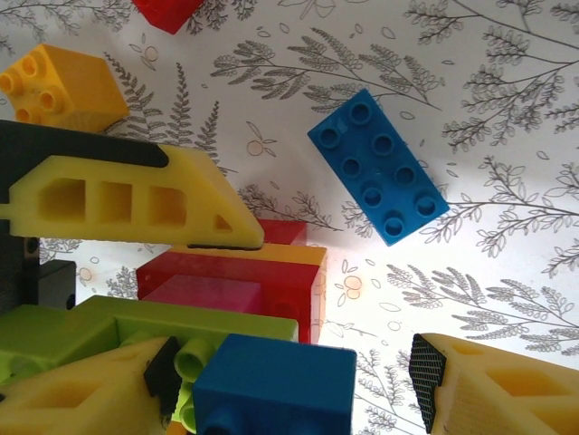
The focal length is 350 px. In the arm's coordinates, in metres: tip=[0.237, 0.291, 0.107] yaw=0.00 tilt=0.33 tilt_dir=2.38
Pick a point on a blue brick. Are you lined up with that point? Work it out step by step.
Blue brick: pixel (271, 384)
Spot straight below the gripper: (296, 352)
Gap right in the picture ≈ 0.001 m
Gap up in the picture ≈ 0.008 m (as if seen from straight overhead; perspective puts the point's pixel below the landing spot)
Picture right, in the arm's axes = (cos(yaw), sin(yaw)) = (cos(0.00), sin(0.00)) = (1.000, 0.000)
Picture up, in the arm's axes = (-sin(yaw), cos(yaw)) = (0.000, 1.000)
Move = gap right × picture right + gap up × picture up = 0.001 × (1.000, 0.000) + 0.008 × (0.000, 1.000) = (0.001, 0.008) m
Target = tip + move = (0.237, 0.291) + (0.001, 0.008) = (0.238, 0.299) m
Length of the move = √(0.001² + 0.008²) = 0.008 m
Lined up (within 0.02 m)? 0.008 < 0.02, so yes
